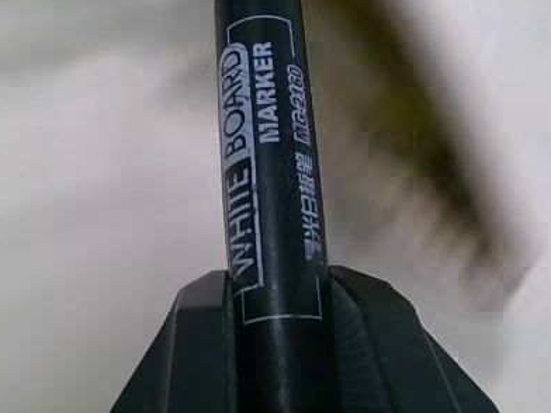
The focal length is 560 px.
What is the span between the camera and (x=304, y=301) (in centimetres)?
8.5

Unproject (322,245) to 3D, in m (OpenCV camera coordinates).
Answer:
(0.008, 0.007, 0.093)

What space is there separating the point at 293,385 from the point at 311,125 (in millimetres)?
48

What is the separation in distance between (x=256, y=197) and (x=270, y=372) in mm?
29

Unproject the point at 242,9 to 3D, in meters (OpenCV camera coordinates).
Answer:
(-0.006, -0.037, 0.106)

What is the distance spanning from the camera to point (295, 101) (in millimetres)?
102

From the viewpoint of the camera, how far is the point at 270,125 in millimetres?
98

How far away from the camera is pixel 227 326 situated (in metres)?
0.07

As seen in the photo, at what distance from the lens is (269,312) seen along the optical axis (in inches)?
3.31

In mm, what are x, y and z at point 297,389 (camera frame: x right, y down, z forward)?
(3, 26, 77)

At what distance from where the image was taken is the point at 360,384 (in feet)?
0.23

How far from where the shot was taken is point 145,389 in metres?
0.06

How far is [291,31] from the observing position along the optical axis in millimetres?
107

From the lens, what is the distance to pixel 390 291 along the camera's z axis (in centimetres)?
8.3
